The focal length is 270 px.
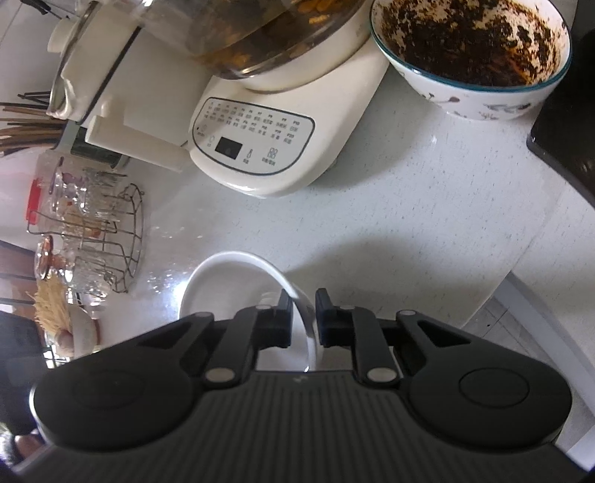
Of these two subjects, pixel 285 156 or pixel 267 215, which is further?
pixel 267 215

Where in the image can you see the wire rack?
(108, 238)

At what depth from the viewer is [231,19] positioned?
118 mm

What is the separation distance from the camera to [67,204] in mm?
250

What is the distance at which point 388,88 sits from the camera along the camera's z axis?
17.7 cm

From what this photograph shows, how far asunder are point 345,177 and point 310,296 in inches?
3.36

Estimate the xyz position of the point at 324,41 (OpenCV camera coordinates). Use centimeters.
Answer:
(1.4, -11.3, 13.9)

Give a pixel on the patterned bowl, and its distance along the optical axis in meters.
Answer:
(472,56), 0.131 meters

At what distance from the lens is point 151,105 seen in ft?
0.713

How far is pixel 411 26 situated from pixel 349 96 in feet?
0.230

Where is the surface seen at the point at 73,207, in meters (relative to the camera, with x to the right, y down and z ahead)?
(-0.286, -0.025, 0.257)

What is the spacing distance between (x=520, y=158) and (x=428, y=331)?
128 mm

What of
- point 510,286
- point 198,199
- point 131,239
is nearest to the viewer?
point 510,286

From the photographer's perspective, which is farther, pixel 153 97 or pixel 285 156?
pixel 153 97

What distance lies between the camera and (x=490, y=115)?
0.355ft

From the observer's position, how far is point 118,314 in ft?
1.128

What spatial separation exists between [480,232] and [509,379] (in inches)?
4.42

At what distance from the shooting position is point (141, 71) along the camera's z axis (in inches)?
7.56

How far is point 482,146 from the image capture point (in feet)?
0.456
